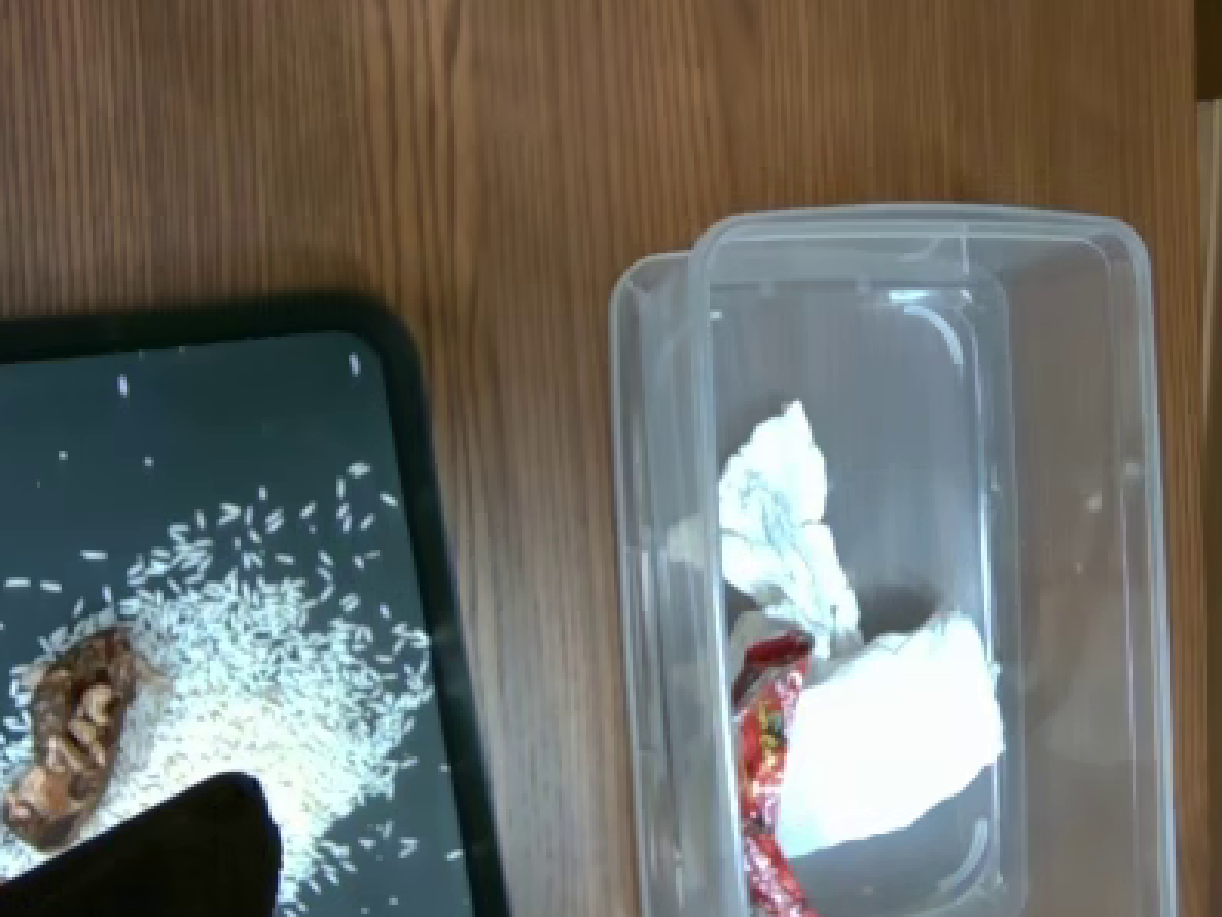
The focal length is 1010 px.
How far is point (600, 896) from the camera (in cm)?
41.1
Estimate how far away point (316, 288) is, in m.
0.362
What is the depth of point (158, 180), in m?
0.341
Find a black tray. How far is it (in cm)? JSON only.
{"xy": [251, 409], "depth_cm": 35.2}
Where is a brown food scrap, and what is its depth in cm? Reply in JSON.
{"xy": [87, 686], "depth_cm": 31.9}
